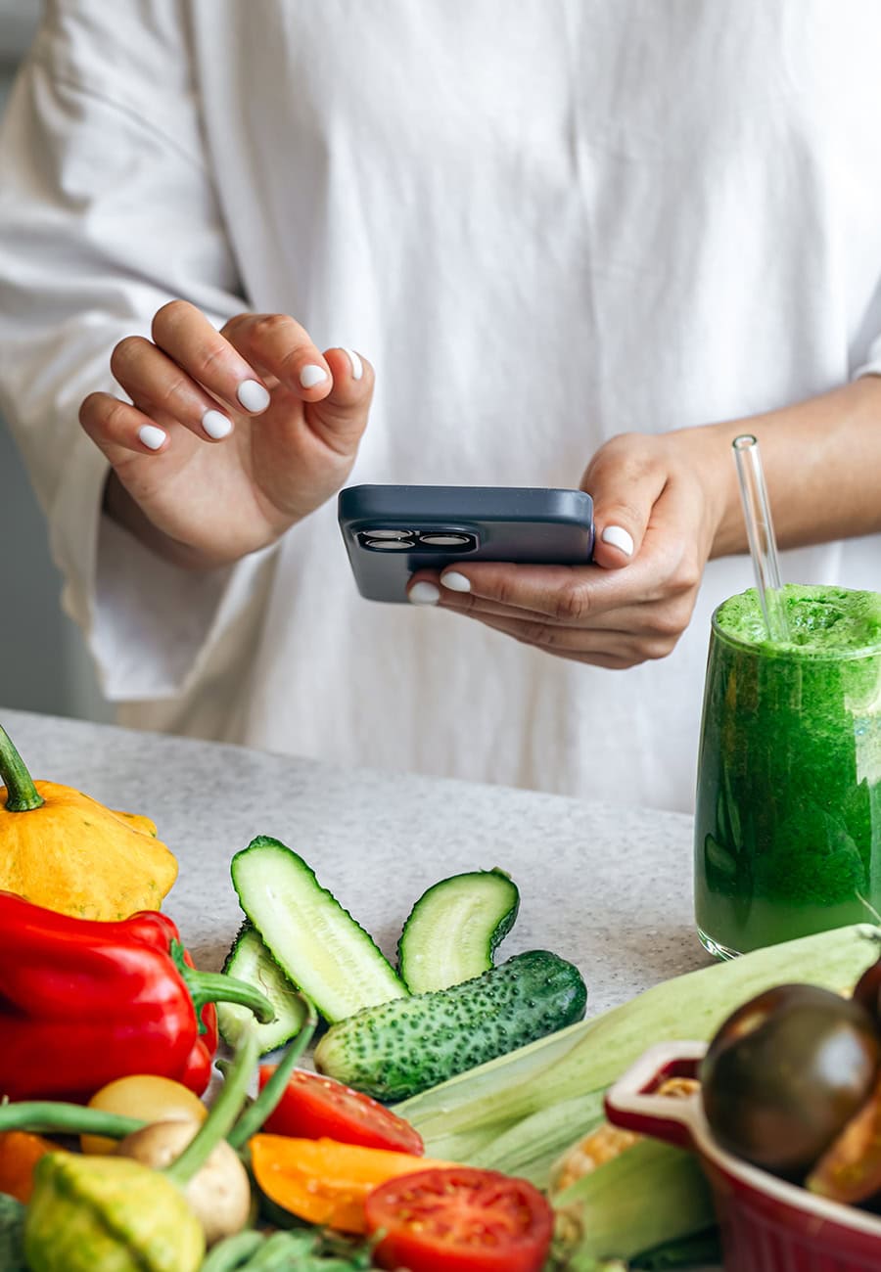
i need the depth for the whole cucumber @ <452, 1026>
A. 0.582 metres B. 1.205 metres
A
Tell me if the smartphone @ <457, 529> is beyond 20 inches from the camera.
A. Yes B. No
A
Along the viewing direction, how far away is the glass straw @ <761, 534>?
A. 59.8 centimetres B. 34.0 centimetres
A
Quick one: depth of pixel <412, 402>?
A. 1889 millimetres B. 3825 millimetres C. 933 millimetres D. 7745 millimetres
C
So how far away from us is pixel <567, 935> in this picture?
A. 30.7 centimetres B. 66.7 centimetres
B
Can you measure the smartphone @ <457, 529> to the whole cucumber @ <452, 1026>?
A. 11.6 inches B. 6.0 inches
B
